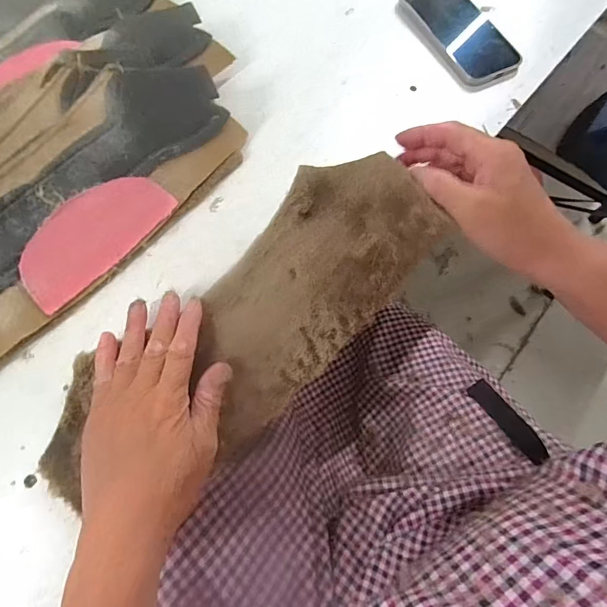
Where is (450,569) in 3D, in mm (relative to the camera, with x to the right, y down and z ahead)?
(89, 161, 258)

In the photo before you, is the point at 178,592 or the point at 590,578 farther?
the point at 178,592

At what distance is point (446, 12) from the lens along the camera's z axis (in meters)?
0.44

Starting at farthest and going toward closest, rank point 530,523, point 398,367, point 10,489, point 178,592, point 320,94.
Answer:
point 398,367
point 320,94
point 178,592
point 10,489
point 530,523

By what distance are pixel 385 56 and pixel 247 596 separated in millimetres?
538

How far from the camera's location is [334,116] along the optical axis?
1.333ft

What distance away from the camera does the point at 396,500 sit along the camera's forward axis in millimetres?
411

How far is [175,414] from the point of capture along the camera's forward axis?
0.891 feet

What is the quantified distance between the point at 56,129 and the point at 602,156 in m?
0.86

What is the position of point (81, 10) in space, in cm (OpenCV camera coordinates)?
(-23.3, -30.7, 38.7)

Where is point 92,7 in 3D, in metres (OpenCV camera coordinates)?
(-0.221, -0.310, 0.387)

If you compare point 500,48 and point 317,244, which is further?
point 500,48

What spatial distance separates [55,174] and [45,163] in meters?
0.01

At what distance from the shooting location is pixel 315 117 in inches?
15.96

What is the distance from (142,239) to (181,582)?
276 millimetres

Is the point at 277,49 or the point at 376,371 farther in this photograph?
the point at 376,371

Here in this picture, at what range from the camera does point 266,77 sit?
0.41 meters

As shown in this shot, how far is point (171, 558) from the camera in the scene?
0.32 meters

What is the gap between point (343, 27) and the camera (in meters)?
0.44

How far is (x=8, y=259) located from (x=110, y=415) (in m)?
0.15

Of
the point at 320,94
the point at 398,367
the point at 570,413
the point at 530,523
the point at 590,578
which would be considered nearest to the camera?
the point at 590,578

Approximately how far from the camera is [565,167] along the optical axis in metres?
0.77

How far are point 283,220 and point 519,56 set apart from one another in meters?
0.34
